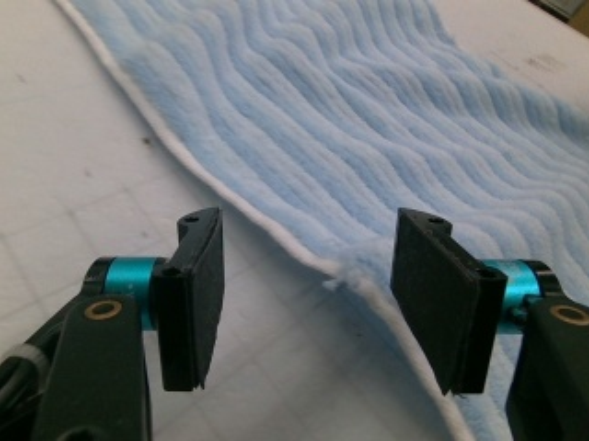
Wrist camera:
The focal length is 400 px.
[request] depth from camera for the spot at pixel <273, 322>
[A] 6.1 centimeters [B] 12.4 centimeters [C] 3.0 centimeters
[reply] [B]
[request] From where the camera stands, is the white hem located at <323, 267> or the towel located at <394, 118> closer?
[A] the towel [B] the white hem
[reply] [B]
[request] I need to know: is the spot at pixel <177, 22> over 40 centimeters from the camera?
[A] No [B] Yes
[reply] [A]
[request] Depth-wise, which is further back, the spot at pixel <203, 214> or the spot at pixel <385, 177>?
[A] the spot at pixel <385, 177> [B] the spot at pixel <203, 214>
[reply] [A]
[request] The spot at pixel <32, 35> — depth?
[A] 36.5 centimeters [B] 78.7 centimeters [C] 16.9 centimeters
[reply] [C]
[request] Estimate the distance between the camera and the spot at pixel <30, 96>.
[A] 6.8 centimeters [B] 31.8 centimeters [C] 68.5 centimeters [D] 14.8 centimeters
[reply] [D]
